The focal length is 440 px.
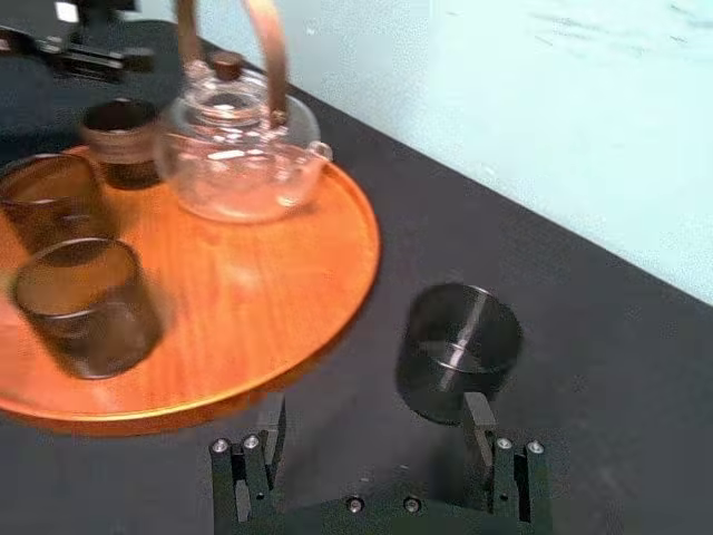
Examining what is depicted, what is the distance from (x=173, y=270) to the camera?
337mm

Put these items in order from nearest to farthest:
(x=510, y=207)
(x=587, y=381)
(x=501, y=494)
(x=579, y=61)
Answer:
(x=501, y=494)
(x=587, y=381)
(x=579, y=61)
(x=510, y=207)

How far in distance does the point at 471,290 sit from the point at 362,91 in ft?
1.154

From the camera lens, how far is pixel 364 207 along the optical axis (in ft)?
1.285

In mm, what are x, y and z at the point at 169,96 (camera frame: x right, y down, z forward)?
(-244, -230, 563)

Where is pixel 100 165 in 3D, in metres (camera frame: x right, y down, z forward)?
(-0.231, -0.098, 0.390)

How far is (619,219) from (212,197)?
0.350 metres

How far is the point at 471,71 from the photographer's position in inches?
16.42

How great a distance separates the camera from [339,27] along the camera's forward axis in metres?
0.509

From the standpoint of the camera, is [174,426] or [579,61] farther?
[579,61]

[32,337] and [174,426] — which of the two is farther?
[32,337]

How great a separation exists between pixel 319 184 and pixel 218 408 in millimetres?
250

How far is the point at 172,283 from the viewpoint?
326mm

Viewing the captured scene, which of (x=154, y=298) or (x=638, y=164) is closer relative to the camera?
(x=154, y=298)

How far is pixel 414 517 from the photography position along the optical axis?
0.390ft

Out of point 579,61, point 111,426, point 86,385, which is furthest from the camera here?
point 579,61

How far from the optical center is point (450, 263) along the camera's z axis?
36.7 cm

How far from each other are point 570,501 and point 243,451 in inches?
7.39

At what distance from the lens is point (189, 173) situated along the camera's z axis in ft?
1.150

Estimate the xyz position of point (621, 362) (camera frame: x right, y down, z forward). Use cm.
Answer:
(18.3, 6.2, 30.4)

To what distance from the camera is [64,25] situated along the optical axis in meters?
0.341

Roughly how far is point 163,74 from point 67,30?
0.951ft

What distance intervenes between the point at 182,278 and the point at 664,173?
0.384m
